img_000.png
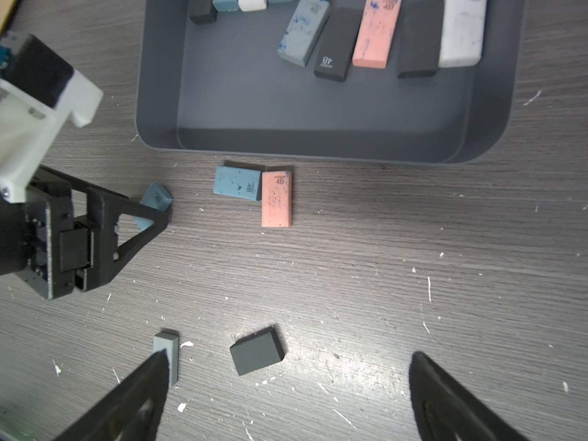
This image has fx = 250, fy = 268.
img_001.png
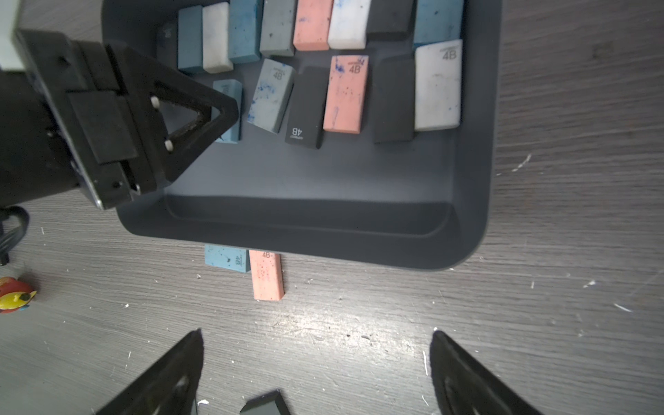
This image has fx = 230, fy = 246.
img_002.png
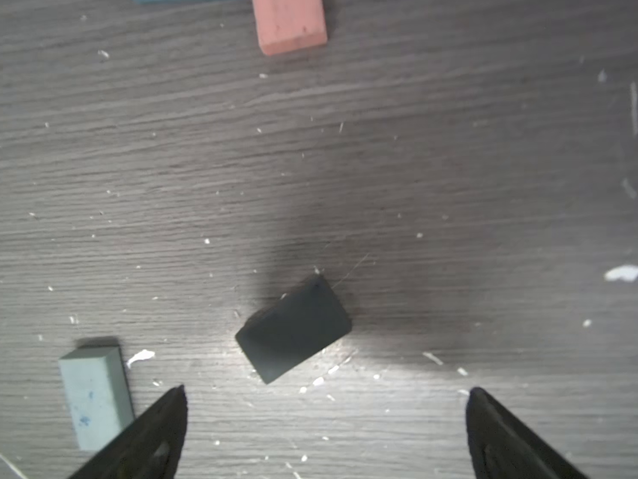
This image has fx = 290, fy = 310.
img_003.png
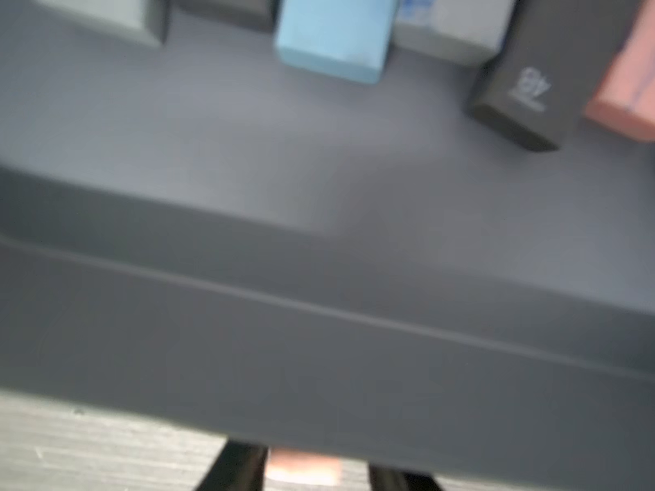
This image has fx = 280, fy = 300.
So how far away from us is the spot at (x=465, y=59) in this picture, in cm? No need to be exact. 7 cm
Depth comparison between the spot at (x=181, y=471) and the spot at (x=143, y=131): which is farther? the spot at (x=181, y=471)
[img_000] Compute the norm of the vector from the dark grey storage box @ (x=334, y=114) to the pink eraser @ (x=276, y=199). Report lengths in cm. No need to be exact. 8 cm
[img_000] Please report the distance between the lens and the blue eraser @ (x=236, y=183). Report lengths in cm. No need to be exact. 22 cm
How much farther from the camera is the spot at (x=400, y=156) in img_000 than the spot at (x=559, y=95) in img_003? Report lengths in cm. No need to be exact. 12 cm
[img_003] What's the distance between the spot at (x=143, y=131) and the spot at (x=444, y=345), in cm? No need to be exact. 11 cm
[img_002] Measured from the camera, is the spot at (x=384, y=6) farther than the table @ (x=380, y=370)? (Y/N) N
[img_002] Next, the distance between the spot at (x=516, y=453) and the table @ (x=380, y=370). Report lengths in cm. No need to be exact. 6 cm
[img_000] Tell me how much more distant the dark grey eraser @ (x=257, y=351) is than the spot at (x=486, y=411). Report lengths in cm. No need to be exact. 15 cm
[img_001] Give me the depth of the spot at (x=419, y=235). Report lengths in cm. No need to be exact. 16 cm
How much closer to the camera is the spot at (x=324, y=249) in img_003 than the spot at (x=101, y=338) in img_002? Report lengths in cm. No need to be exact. 6 cm
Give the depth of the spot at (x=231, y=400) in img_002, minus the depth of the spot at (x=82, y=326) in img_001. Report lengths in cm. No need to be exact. -16 cm
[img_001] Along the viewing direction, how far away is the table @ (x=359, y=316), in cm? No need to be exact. 18 cm
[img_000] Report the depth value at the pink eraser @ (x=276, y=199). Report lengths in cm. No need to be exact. 21 cm
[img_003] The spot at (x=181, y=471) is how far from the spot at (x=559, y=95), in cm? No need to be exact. 16 cm
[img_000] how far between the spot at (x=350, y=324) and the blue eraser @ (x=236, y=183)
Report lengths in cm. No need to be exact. 15 cm
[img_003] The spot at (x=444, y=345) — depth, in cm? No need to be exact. 9 cm
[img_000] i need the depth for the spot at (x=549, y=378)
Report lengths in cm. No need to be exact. 16 cm
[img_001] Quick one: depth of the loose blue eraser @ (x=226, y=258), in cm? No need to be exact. 20 cm
